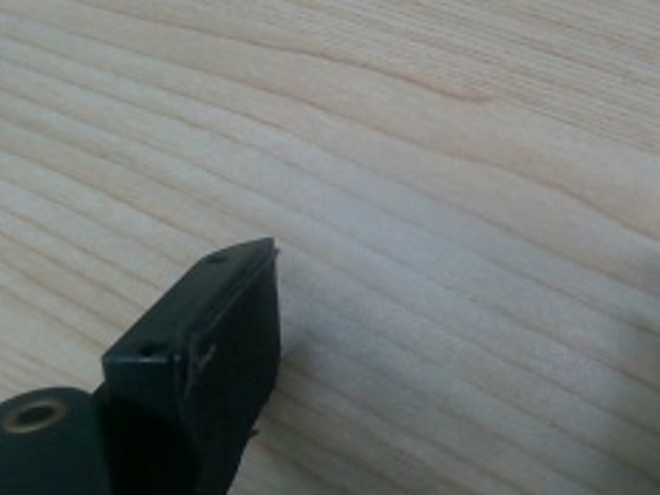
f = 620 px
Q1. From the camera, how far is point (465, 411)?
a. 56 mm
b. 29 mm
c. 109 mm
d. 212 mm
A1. c. 109 mm

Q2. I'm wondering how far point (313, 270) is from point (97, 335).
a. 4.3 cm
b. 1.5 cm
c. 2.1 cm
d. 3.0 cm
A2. a. 4.3 cm

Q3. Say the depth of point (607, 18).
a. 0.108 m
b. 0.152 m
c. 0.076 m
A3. b. 0.152 m

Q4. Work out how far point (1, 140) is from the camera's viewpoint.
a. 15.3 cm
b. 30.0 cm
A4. a. 15.3 cm

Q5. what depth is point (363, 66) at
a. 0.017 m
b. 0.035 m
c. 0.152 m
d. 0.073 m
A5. c. 0.152 m

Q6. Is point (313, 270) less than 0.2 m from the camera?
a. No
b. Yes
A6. b. Yes

